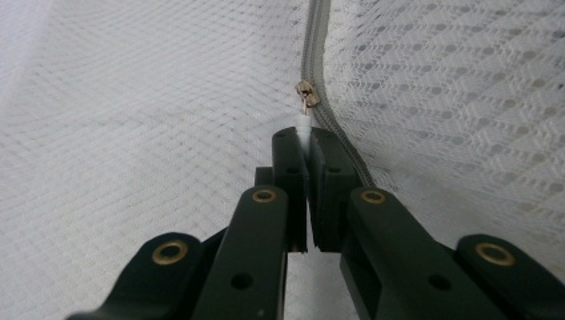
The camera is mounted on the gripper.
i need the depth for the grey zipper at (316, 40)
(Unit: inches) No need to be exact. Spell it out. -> Six inches.
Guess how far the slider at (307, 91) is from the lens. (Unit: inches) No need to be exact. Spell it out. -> Six inches.
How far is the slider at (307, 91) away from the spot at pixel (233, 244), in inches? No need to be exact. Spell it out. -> Four inches.
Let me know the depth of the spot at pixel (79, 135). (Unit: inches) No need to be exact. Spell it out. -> Seven inches.
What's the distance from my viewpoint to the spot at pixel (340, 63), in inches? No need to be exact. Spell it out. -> Six inches.
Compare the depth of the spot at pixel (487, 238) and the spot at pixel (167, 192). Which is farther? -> The spot at pixel (167, 192).
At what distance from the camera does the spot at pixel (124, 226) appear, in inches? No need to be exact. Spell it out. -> Six inches.
